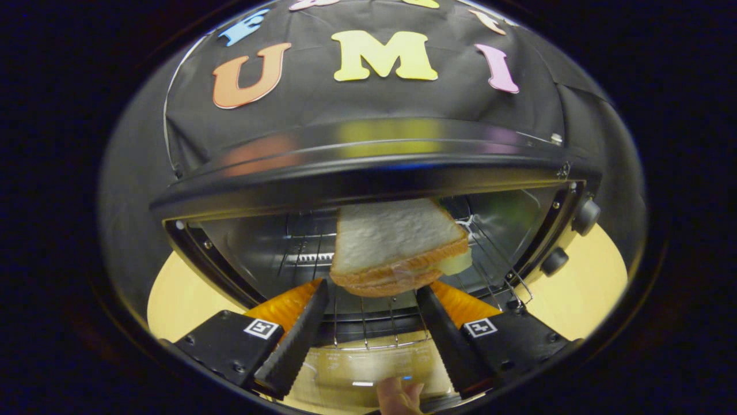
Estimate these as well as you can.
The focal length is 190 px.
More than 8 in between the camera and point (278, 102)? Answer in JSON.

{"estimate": true}

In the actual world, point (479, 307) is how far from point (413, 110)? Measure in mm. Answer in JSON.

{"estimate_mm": 589}

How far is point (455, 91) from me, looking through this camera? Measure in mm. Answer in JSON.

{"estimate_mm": 454}

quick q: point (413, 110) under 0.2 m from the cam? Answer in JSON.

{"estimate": false}

